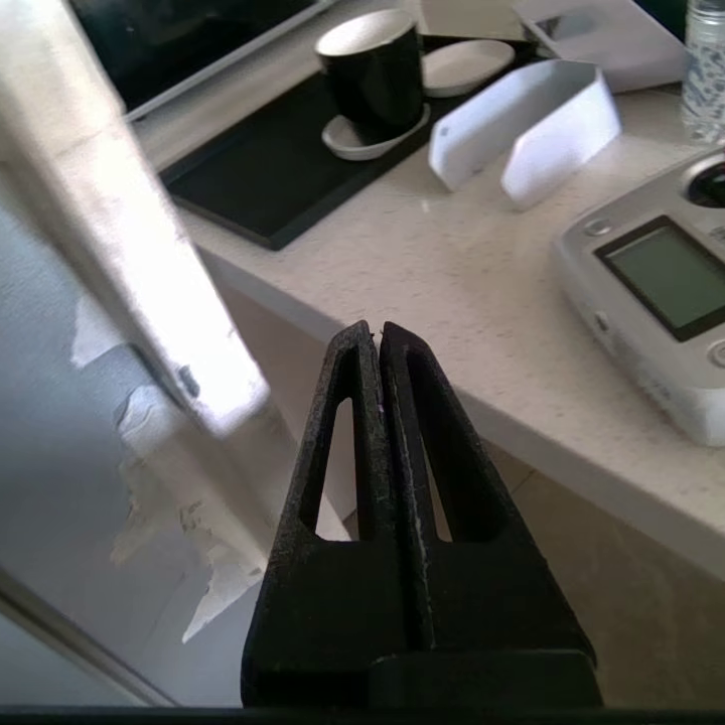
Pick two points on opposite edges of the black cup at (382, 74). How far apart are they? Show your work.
Real size ~ 8.2 cm
Edges: (332, 93), (420, 61)
Size in pixels = sqrt((420 - 332)**2 + (93 - 61)**2) = 94 px
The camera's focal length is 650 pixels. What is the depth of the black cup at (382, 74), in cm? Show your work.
Depth = focal length * real size / size in pixels = 650 * 8.2 / 94 = 56.7 cm
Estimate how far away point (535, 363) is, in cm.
38.1
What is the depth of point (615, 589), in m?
1.096
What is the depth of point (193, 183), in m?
0.696
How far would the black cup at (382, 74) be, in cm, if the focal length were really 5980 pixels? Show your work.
Depth = focal length * real size / size in pixels = 5980 * 8.2 / 94 = 521.7 cm
